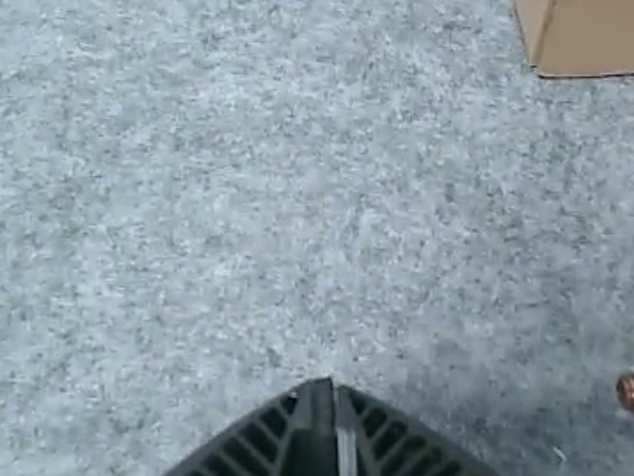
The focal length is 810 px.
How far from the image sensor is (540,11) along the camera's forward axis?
0.536ft

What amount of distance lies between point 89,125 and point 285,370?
5.9cm

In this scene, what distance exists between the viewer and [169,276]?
0.481 ft

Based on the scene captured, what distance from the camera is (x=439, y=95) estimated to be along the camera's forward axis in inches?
6.56

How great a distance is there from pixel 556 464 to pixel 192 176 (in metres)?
0.086

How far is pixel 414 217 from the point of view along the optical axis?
157 mm

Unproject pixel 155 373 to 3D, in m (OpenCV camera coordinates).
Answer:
(-0.028, 0.023, 0.140)

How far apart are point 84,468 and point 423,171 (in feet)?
0.270

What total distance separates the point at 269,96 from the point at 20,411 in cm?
7.3

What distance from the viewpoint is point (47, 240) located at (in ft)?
0.482

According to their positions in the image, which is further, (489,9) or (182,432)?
(489,9)

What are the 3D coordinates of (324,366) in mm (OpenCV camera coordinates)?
(1, 23, 145)

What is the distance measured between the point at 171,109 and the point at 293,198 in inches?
1.16

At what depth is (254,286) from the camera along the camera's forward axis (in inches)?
5.82

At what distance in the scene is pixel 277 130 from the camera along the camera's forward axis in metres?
0.159

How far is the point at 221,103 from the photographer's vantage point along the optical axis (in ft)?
0.525

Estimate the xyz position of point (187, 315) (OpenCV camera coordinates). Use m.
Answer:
(-0.023, 0.014, 0.144)

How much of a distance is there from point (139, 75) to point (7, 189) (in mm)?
33

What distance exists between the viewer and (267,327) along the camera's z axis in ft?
0.478
